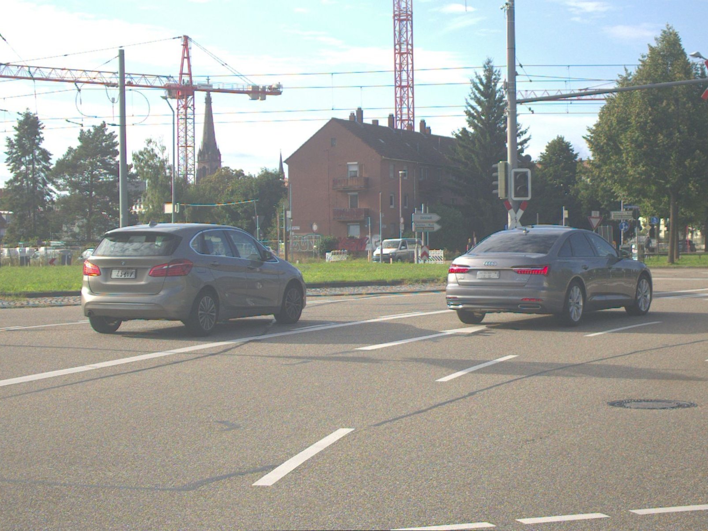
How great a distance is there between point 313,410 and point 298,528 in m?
4.90

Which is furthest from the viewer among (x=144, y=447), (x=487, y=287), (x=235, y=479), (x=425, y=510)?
(x=487, y=287)

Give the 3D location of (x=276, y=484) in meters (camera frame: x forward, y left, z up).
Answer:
(9.05, 0.46, -1.30)

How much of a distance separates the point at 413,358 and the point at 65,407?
218 inches

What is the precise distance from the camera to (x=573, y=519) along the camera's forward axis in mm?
8012

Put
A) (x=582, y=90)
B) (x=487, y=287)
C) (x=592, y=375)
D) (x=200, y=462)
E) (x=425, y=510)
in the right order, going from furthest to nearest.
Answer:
(x=582, y=90) → (x=487, y=287) → (x=592, y=375) → (x=200, y=462) → (x=425, y=510)

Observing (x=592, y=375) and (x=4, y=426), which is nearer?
(x=4, y=426)

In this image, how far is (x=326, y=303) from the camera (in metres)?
27.7

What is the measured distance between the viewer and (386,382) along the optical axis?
15.0 meters

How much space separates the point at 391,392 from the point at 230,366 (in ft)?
9.87

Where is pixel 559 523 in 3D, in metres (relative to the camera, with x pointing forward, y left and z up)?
(7.94, -1.07, -1.35)

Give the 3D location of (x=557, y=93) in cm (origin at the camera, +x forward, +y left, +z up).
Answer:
(4711, -635, 531)

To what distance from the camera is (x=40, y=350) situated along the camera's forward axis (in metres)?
18.3

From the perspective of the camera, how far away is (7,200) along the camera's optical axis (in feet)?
171

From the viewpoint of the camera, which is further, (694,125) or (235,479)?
(694,125)

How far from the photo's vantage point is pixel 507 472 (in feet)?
31.2

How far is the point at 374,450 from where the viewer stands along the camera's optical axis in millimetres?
10503

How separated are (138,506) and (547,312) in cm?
1429

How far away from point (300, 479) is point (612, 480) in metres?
1.90

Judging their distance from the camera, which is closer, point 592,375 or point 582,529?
point 582,529

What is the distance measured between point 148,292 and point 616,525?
12.9m

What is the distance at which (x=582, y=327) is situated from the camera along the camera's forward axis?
22.0 metres

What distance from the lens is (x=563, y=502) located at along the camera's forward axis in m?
8.54
